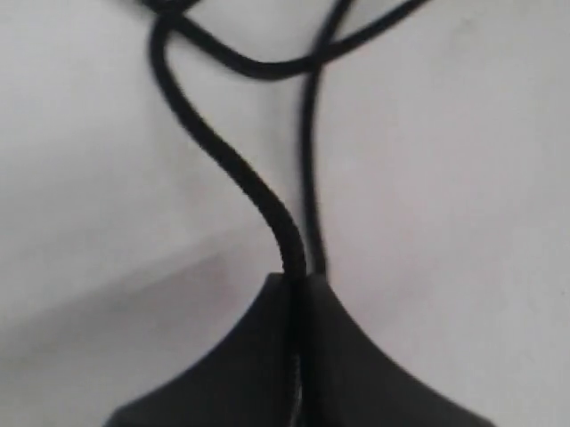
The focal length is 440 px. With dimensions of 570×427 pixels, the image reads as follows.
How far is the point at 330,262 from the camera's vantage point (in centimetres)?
21.2

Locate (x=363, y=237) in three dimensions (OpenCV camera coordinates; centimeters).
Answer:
(3.9, 2.1, 21.8)

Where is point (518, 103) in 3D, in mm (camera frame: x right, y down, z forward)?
(131, -52, 248)

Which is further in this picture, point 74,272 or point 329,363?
point 74,272

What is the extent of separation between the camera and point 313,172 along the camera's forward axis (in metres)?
0.199

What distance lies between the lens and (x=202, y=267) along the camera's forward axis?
185mm

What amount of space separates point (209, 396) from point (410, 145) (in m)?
0.184

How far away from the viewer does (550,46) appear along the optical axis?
252 millimetres

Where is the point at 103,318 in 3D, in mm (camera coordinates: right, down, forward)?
(-70, 48, 172)

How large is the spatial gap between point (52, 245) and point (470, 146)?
0.205 meters

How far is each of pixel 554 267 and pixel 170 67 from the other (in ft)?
0.870

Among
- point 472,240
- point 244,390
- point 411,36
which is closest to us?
point 244,390

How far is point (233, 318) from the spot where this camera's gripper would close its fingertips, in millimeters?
81

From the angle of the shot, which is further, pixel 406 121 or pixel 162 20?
pixel 406 121

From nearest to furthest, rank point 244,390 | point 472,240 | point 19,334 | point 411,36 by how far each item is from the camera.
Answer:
point 244,390
point 19,334
point 411,36
point 472,240

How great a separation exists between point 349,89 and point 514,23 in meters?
0.109

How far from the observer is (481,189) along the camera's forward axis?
0.247 m

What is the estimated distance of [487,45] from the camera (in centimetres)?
23.2

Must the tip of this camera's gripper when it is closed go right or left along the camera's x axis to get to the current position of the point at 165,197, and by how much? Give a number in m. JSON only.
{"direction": "left", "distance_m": 0.049}

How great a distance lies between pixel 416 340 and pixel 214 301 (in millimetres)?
121

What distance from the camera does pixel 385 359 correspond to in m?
0.077

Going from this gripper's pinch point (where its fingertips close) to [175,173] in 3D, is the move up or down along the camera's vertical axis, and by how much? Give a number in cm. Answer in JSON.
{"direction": "up", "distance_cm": 4.2}

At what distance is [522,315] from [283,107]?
20.9 centimetres

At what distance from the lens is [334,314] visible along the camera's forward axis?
0.306 feet

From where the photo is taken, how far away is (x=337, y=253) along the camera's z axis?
0.212 m

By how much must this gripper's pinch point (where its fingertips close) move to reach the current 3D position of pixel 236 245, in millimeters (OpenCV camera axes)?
(-22, -12, 70)
